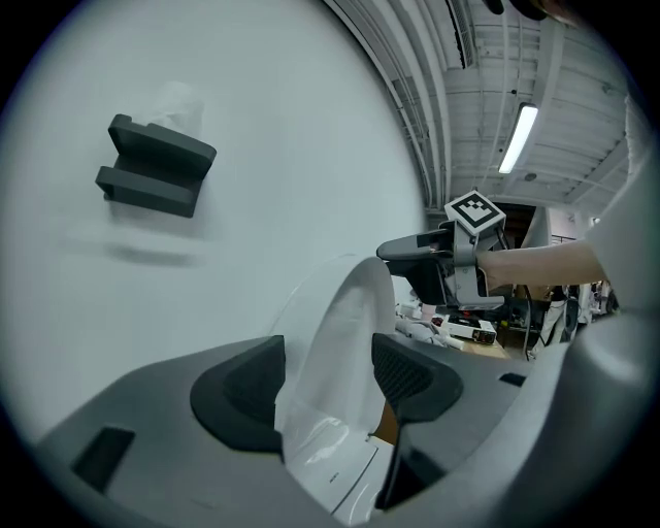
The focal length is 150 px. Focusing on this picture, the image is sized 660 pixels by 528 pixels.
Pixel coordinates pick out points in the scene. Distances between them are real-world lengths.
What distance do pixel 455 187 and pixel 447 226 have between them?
365.2 centimetres

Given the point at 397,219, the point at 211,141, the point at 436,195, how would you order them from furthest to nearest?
the point at 436,195 > the point at 397,219 > the point at 211,141

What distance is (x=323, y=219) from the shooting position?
51.5 centimetres

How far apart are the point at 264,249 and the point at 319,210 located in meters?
0.229

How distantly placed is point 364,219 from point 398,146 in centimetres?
114.1

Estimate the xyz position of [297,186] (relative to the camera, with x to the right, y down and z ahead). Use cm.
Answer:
(-8.6, -21.7, 41.4)

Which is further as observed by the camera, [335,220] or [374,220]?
[374,220]

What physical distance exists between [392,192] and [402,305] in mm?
954

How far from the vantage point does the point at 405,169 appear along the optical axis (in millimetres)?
1467

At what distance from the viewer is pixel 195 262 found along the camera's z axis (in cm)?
24.3

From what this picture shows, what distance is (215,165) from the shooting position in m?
0.242

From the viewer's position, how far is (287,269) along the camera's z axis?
0.422 metres

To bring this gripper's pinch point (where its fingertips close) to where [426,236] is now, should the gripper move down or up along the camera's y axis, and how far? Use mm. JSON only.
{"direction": "up", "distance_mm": 88}

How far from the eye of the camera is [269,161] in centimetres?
33.5

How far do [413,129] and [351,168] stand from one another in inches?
64.73

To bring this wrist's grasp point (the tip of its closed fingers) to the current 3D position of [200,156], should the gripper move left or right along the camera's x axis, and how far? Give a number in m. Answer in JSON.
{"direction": "left", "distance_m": 0.190}

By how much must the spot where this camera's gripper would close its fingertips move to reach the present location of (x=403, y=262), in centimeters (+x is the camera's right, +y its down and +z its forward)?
(12.0, -5.3, 13.8)

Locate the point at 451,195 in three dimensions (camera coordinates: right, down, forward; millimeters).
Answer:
(2729, -1480, 2763)

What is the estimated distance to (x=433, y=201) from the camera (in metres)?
2.864

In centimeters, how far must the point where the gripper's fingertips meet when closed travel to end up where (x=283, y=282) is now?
33.1

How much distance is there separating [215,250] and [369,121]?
106.7 cm

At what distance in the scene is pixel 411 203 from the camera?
1774 mm

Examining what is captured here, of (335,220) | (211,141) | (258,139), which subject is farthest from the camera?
(335,220)

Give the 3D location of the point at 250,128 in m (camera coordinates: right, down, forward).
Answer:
(-0.183, -0.316, 0.277)

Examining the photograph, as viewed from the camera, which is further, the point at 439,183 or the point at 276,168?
the point at 439,183

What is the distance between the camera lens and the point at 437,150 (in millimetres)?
1445

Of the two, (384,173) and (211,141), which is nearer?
(211,141)
